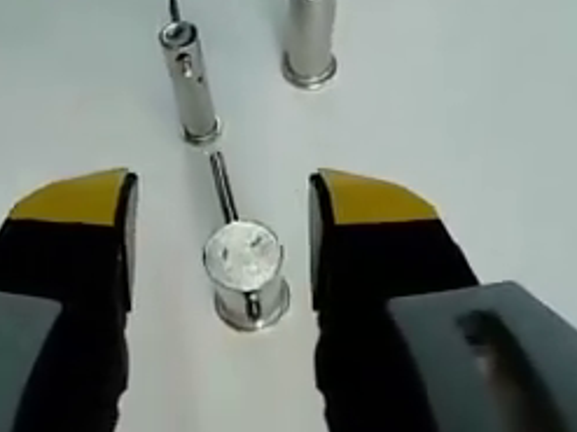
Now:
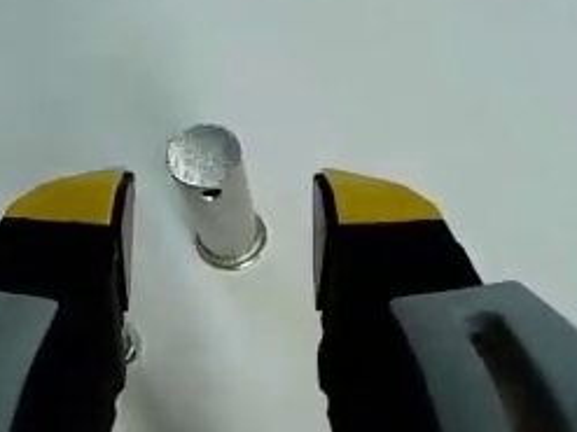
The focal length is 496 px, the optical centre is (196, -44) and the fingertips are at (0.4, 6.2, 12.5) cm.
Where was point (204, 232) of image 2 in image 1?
[292, 47]
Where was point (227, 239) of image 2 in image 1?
[307, 54]
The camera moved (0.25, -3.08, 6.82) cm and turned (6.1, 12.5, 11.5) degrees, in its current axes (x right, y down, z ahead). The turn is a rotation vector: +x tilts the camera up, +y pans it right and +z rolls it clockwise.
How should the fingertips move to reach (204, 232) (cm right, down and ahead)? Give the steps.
In image 1: (292, 47)
Lens distortion: too large to triangulate
Depth ≈ 13.7 cm
Right of the camera ≈ 0.3 cm
Down from the camera ≈ 8.6 cm
Offset = (right, down, depth) − fingertips = (0.3, 8.6, 13.7) − (0.4, 6.2, 12.5) = (-0.1, 2.4, 1.2) cm
Between the fingers? no
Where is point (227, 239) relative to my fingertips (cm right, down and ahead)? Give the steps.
In image 1: (307, 54)
Lens distortion: too large to triangulate
Depth ≈ 13.8 cm
Right of the camera ≈ 1.0 cm
Down from the camera ≈ 8.9 cm
Offset = (right, down, depth) − fingertips = (1.0, 8.9, 13.8) − (0.4, 6.2, 12.5) = (0.6, 2.7, 1.3) cm
Between the fingers? no
